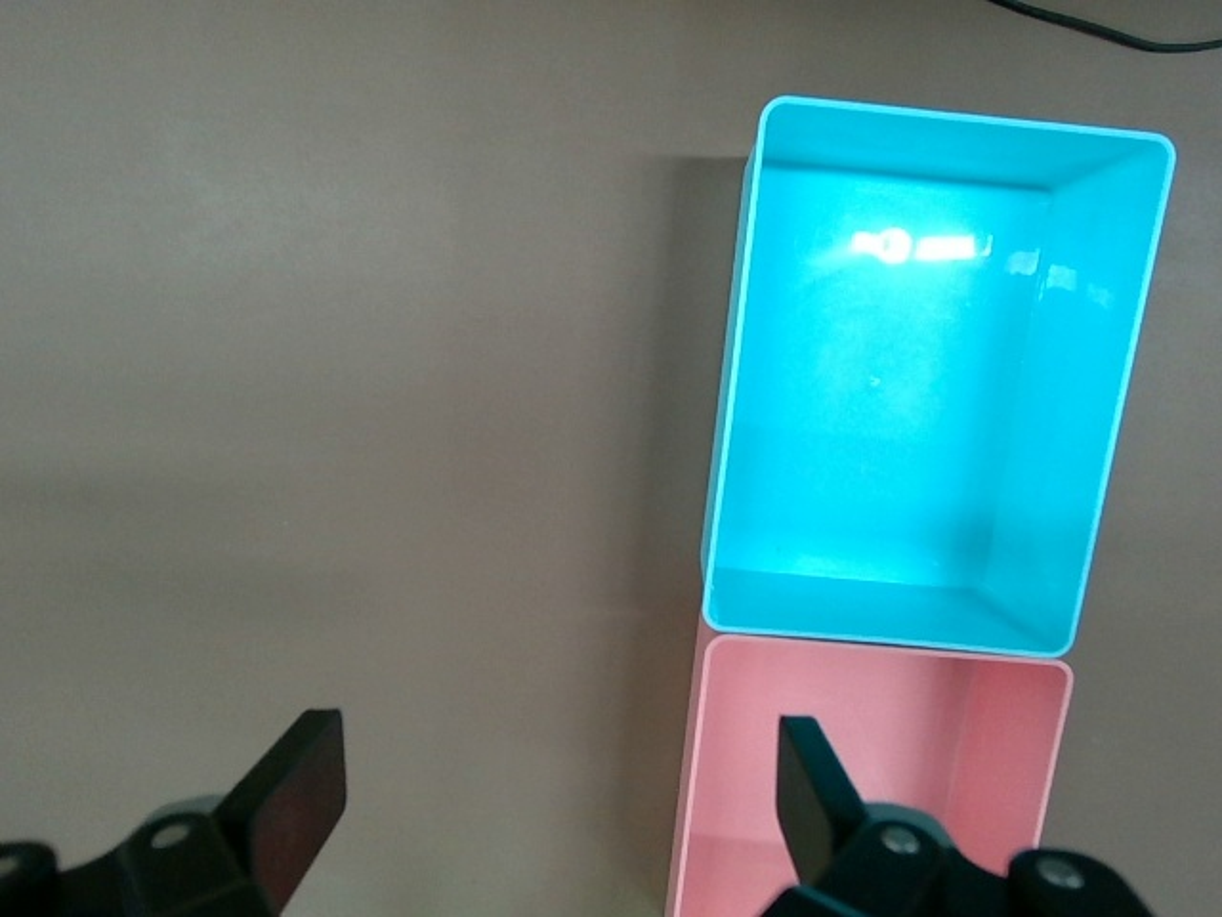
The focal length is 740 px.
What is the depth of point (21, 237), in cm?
52.2
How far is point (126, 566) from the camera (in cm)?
56.5
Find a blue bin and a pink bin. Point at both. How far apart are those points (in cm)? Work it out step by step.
Blue bin: at (944, 268), depth ≈ 52.9 cm
Pink bin: at (944, 734), depth ≈ 58.9 cm
Offset in the image plane ≈ 35.9 cm
Depth offset = 58.9 - 52.9 = 6.0 cm
Straight-line distance = sqrt(offset in the image plane^2 + depth offset^2) = sqrt(35.9^2 + 6.0^2) = 36.4 cm
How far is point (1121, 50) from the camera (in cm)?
50.1
